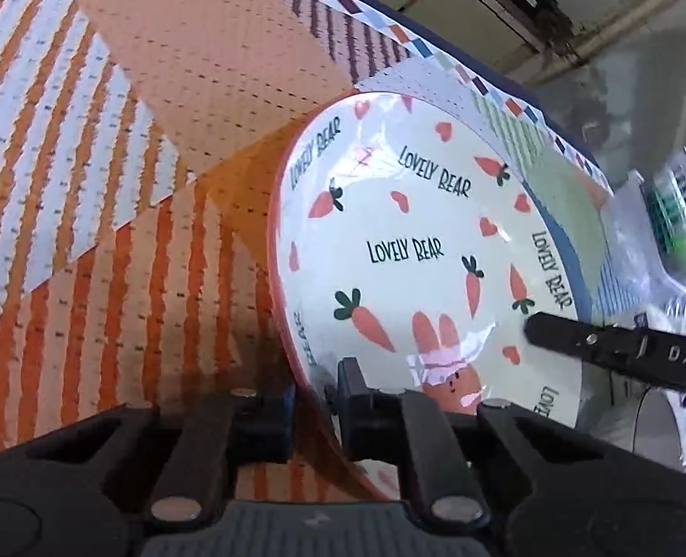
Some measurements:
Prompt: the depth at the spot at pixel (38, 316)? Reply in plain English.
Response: Looks like 5.0 inches.

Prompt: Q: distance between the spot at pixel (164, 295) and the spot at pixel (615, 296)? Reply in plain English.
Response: It's about 15.8 inches.

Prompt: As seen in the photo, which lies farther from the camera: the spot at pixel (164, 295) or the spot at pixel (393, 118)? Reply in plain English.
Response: That would be the spot at pixel (393, 118).

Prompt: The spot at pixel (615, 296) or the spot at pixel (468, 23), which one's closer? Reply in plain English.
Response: Going with the spot at pixel (615, 296).

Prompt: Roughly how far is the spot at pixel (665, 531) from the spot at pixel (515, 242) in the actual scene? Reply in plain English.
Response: Approximately 9.3 inches.

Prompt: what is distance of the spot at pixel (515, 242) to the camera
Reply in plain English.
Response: Depth: 10.6 inches.

